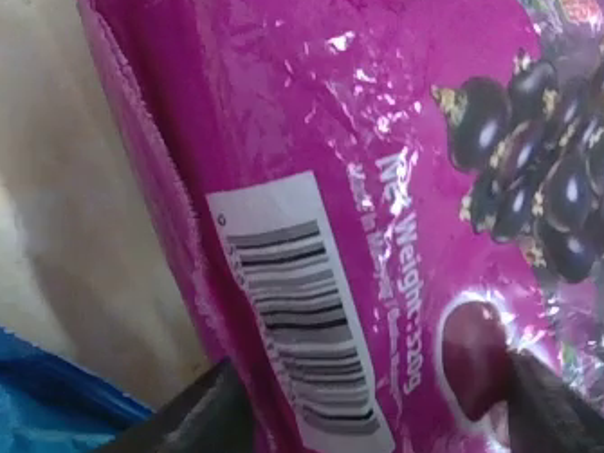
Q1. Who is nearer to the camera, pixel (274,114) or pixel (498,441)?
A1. That's pixel (274,114).

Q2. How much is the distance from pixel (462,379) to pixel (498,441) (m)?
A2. 0.016m

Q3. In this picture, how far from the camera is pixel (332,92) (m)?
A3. Pixel (332,92) sits about 0.109m away.

